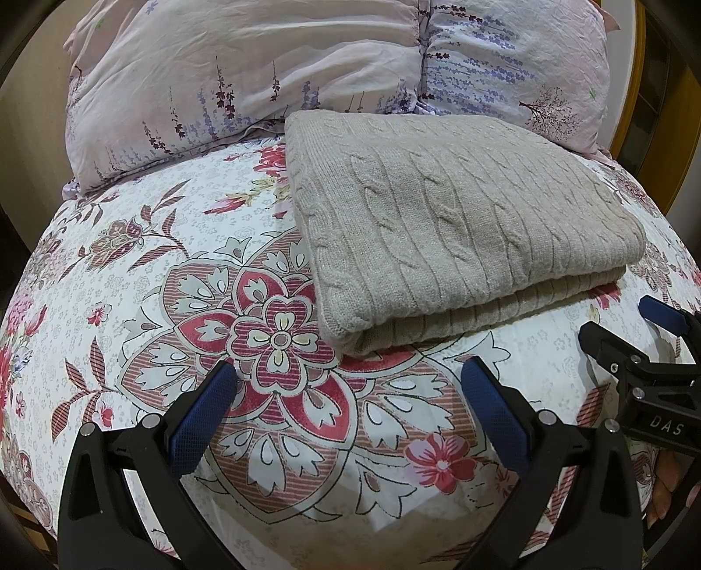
Between the spot at pixel (146, 138) and the spot at pixel (355, 479), the one more in the foreground is the spot at pixel (355, 479).
The range from the camera to the spot at pixel (323, 356) is 113 mm.
Of the spot at pixel (164, 113) and the spot at pixel (343, 413), the one in front from the camera's view is the spot at pixel (343, 413).
From the spot at pixel (164, 113) to the spot at pixel (387, 74) it is 252 mm.
In this image, the spot at pixel (387, 74) is behind the spot at pixel (531, 299) by roughly 116 mm.
